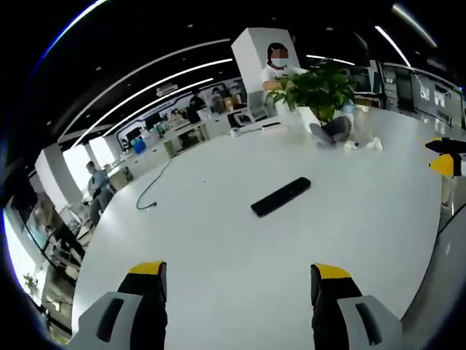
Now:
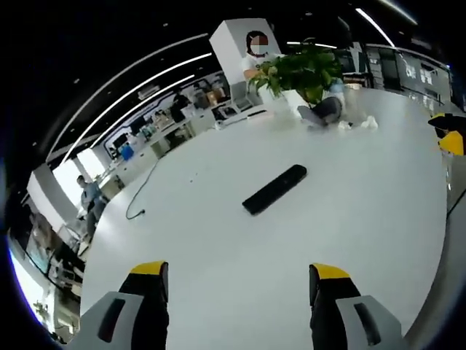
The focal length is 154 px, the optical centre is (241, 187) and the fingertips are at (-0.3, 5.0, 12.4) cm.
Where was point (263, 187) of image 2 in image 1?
[270, 194]
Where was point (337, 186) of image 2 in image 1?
[337, 199]
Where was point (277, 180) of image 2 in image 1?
[283, 189]
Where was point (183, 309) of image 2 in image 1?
[182, 305]
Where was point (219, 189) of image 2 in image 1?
[230, 192]
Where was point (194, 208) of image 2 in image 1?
[205, 207]
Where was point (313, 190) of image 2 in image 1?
[316, 201]
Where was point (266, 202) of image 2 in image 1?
[272, 206]
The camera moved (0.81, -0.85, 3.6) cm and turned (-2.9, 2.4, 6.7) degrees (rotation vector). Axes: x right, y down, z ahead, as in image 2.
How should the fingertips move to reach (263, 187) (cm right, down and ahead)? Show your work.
In image 1: (270, 194)
Lens distortion: small
With the camera's turn undone = (270, 194) rotated by (2.9, -2.4, -6.7) degrees = (264, 183)
Disparity in y = 183 - 187 = -4 px, too small to triangulate
Estimated depth ~ 31.3 cm
Right of the camera = (x - centre x) * depth / focal length = (263 - 241) * 31.3 / 154 = 4.5 cm
Down from the camera = (y - centre y) * depth / focal length = (187 - 187) * 31.3 / 154 = 0.0 cm
Offset = (right, down, depth) - fingertips = (4.5, 0.0, 31.3) - (-0.3, 5.0, 12.4) = (4.8, -5.0, 18.9) cm
Between the fingers? no
